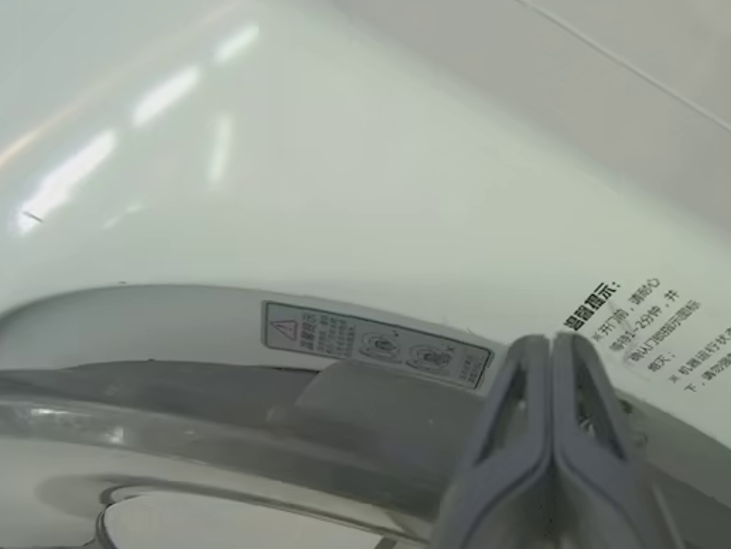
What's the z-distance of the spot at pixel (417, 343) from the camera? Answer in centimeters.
19.2
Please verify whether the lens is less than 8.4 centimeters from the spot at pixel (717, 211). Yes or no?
No.
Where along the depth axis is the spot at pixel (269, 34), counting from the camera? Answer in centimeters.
14.8
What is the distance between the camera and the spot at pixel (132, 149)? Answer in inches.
7.3
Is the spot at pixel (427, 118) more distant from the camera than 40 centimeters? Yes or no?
No.
